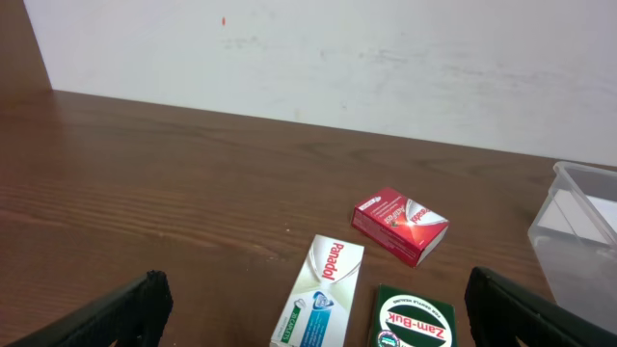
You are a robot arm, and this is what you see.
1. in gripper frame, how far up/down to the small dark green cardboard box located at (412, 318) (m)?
Down by 0.141 m
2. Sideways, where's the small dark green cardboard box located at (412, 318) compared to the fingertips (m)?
Right by 0.082 m
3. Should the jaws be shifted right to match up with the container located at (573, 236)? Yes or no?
Yes
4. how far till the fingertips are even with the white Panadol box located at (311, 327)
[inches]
3.4 in
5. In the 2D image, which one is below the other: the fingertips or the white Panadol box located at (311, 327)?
The white Panadol box located at (311, 327)
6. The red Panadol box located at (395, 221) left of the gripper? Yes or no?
No
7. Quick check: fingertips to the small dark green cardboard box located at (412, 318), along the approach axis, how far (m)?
0.102 m
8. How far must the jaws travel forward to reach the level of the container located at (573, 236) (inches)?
6.8 in
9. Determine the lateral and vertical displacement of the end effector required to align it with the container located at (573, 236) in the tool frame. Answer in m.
Right by 0.254 m / down by 0.114 m
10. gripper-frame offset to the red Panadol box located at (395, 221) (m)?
Right by 0.093 m / down by 0.125 m / forward by 0.215 m
